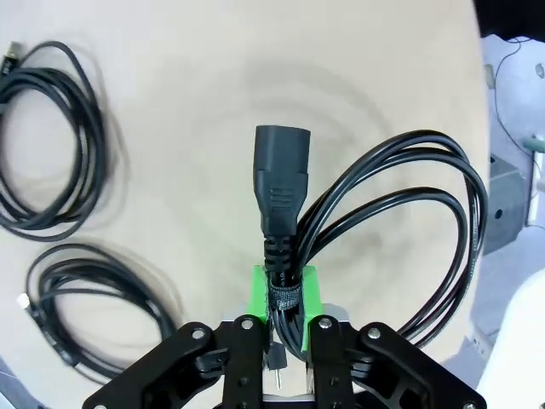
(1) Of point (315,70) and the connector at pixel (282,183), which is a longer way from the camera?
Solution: point (315,70)
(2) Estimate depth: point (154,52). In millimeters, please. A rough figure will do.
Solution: 170
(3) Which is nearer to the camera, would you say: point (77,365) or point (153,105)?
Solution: point (153,105)
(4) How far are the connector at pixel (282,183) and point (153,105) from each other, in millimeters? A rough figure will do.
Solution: 117
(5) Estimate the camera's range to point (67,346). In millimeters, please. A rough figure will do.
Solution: 242
